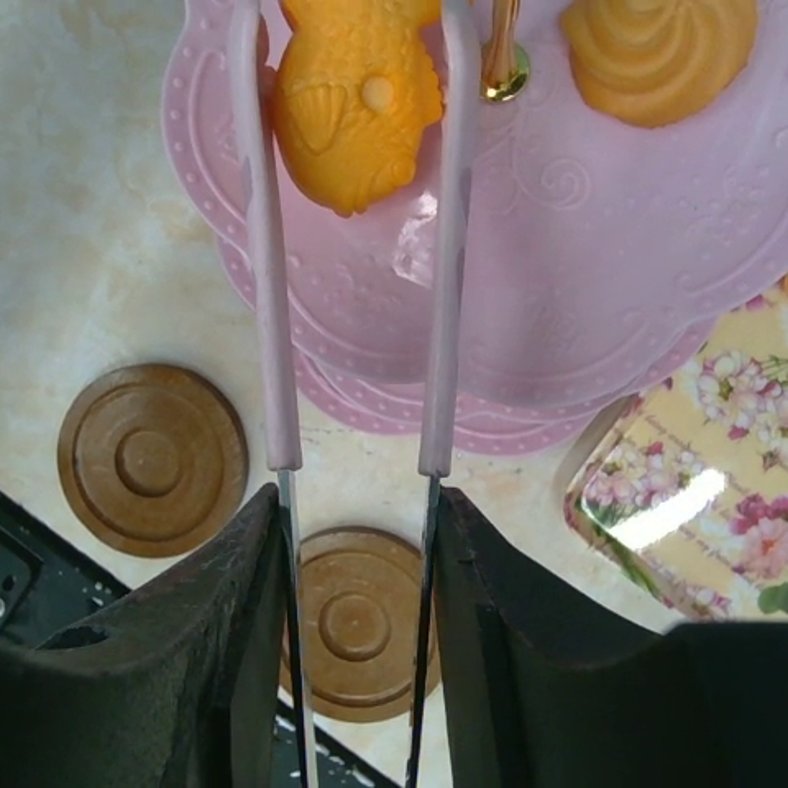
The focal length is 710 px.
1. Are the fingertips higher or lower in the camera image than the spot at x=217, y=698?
higher
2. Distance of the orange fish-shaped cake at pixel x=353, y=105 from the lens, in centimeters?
12.8
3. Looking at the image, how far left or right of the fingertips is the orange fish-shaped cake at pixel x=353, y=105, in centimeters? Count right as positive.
-0.2
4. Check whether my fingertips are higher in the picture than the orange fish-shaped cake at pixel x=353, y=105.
no
